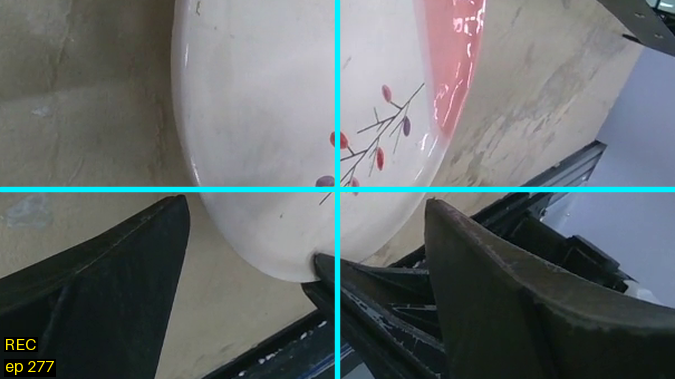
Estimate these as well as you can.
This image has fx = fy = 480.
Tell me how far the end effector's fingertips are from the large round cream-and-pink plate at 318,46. 76 mm.
